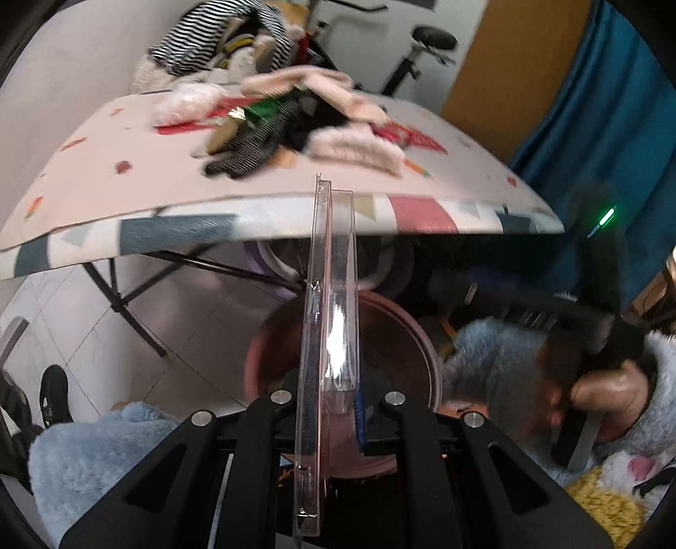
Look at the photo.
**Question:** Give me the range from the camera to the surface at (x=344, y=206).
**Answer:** approximately 11.8 centimeters

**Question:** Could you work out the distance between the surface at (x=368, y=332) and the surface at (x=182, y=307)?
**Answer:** approximately 52.9 centimeters

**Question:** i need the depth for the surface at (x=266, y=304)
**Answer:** approximately 71.1 centimeters

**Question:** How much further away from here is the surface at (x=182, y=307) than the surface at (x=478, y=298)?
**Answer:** approximately 48.9 centimeters

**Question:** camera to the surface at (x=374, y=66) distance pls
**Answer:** approximately 104.0 centimeters

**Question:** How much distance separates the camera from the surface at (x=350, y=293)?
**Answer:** approximately 9.4 centimeters

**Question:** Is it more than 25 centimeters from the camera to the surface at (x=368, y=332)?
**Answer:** yes

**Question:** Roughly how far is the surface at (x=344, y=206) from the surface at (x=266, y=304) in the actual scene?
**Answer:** approximately 63.3 centimeters

